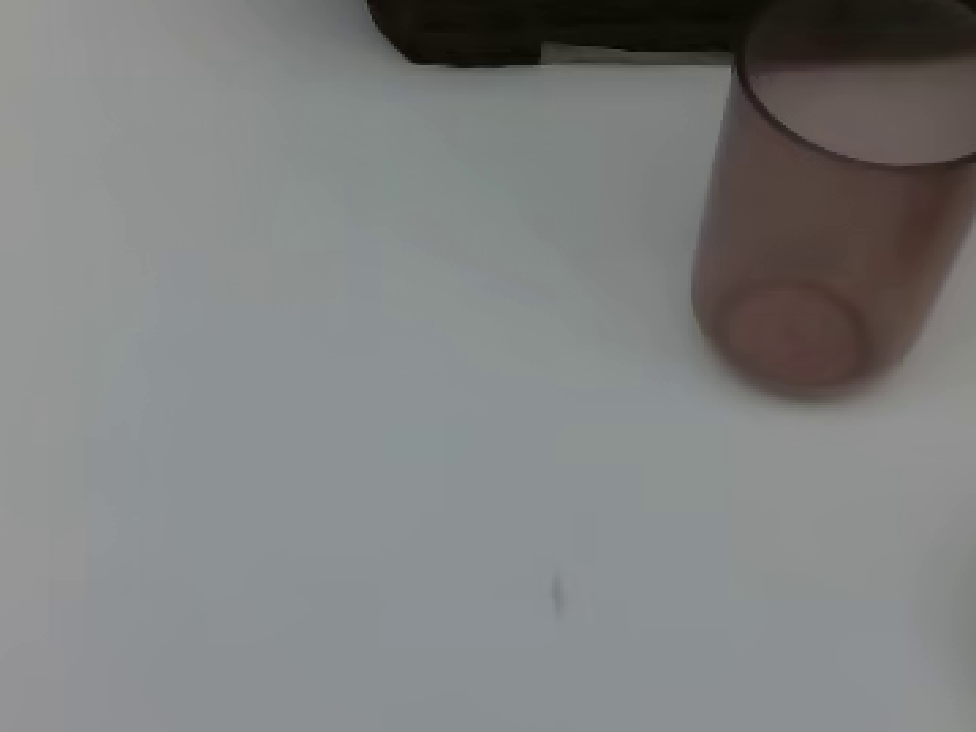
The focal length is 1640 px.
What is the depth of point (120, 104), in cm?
51.2
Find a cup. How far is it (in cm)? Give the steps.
Location: (857, 180)
Opposite edges: (720, 126), (961, 247)
Size in pixels = sqrt((961 - 720)^2 + (247 - 126)^2) = 270 px
True size ≈ 6.4 cm
Distance from the camera = focal length * true size / size in pixels = 1640 * 6.4 / 270 = 38.9 cm
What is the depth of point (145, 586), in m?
0.40
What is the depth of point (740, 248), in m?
0.41
